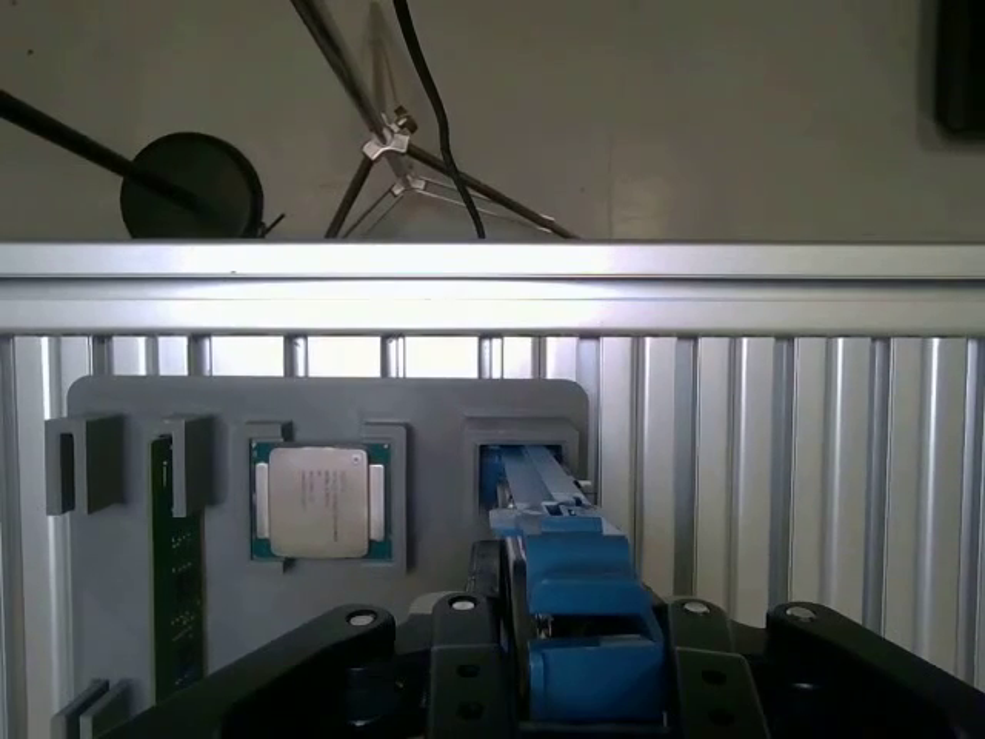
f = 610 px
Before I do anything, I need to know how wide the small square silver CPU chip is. 38 millimeters
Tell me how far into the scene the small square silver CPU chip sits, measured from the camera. 233 millimeters
